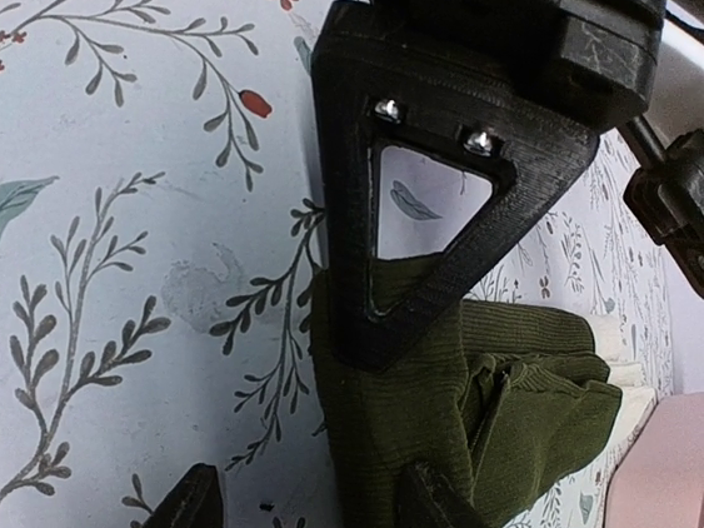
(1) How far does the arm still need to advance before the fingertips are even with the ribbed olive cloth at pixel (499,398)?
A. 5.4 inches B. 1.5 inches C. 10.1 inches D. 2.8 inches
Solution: B
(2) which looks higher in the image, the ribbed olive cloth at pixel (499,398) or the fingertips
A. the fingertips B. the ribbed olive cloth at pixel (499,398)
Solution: B
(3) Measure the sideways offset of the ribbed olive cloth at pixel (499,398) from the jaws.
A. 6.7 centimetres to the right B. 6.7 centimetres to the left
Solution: A
